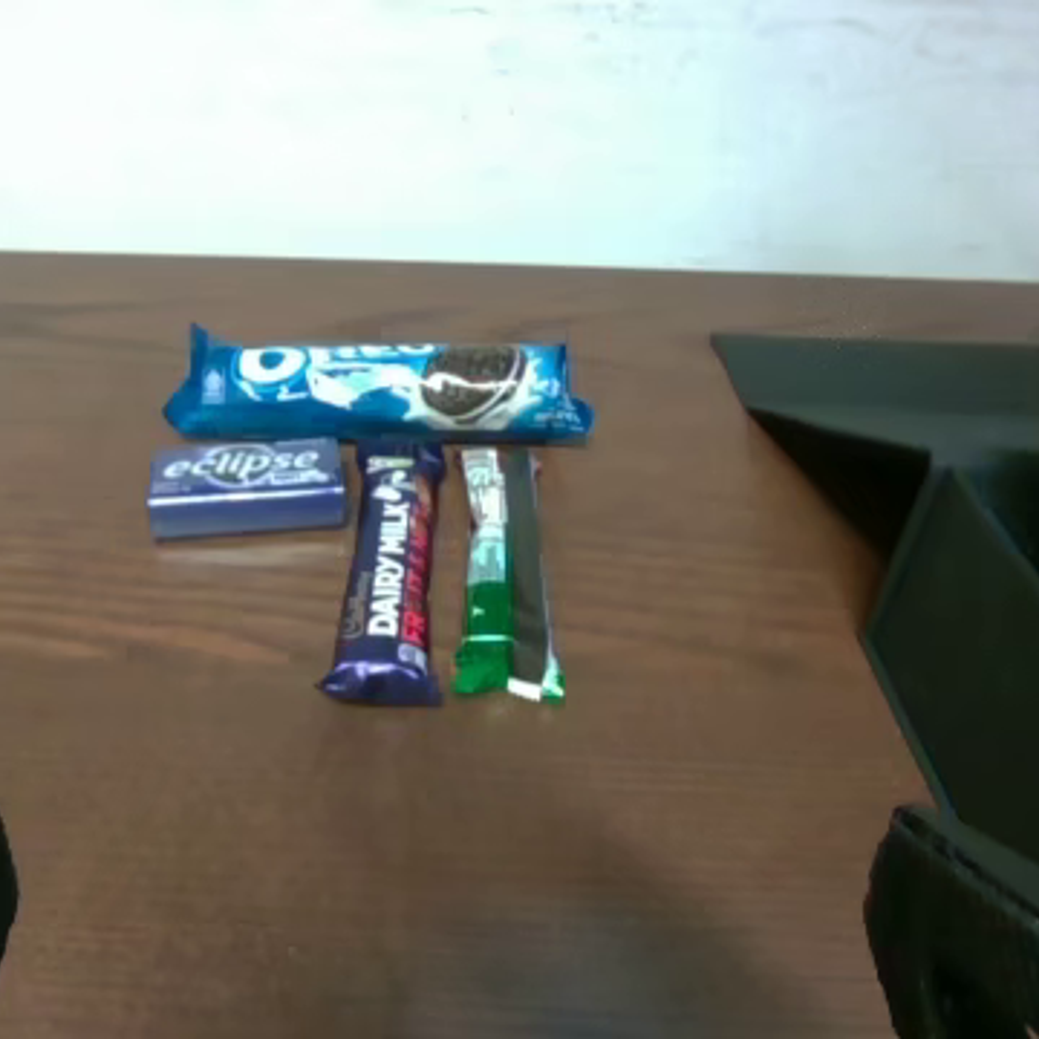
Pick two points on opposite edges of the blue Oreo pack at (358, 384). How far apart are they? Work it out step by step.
Real size ~ 16.9 cm
Edges: (186, 382), (567, 388)
Apparent size = sqrt((567 - 186)**2 + (388 - 382)**2) = 381 px
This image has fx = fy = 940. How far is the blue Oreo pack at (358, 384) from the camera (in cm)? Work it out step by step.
Distance = focal length * real size / apparent size = 940 * 16.9 / 381 = 41.7 cm
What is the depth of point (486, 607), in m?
0.33
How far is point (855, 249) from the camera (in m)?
0.63
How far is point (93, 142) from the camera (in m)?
0.59
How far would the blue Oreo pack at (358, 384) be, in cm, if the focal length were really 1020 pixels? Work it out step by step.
Distance = focal length * real size / apparent size = 1020 * 16.9 / 381 = 45.2 cm
